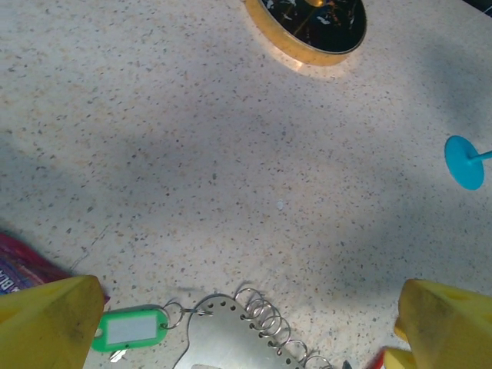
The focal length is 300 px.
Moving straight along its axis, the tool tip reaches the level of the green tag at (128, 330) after 2.4 in.
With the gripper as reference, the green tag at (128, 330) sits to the left.
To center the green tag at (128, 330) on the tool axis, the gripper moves 3.1 in to the left and 4.0 in down.
